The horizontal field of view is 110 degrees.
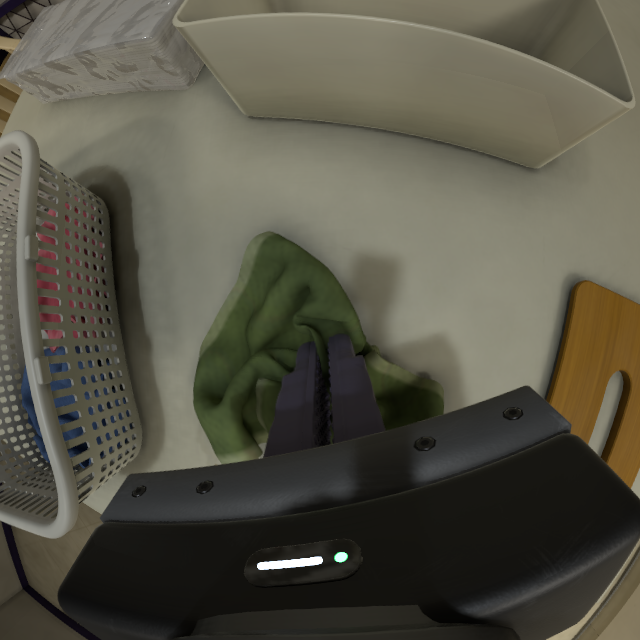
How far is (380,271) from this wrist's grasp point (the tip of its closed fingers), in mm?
57

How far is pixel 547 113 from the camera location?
0.371 feet

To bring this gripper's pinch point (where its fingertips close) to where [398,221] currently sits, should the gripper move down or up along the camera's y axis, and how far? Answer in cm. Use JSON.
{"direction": "up", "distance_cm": 7.9}

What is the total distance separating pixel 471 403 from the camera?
0.182 metres

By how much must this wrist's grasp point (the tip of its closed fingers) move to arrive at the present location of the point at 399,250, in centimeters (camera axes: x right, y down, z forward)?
(4.1, -6.1, 0.2)

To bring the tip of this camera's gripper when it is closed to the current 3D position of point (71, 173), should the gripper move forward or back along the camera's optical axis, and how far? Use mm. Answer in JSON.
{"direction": "forward", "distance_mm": 29}

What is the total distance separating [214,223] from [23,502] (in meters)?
0.230

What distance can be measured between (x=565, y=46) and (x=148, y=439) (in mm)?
393

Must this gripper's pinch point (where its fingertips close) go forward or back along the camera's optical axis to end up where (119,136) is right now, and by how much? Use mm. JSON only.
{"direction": "forward", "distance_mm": 23}

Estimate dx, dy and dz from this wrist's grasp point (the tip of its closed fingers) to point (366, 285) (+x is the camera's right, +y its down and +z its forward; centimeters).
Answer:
(2.2, -4.1, 0.4)

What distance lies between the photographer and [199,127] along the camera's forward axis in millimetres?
200

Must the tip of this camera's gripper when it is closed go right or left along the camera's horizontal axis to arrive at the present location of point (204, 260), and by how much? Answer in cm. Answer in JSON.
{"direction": "left", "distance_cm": 7.7}

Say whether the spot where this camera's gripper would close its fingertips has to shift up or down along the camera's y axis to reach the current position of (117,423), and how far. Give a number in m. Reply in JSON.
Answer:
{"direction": "down", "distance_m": 0.042}

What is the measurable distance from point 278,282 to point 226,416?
0.242ft

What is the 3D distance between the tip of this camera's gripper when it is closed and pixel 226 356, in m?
0.060

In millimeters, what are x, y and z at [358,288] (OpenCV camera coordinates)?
(22, -18, 189)

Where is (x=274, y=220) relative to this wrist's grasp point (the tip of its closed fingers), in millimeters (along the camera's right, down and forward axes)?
(-32, -81, 9)

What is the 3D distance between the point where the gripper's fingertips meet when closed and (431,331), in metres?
0.061

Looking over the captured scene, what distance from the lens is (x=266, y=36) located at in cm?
10.8

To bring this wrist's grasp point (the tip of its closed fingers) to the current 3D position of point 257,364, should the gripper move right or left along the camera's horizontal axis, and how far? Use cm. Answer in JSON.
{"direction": "left", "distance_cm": 3.8}
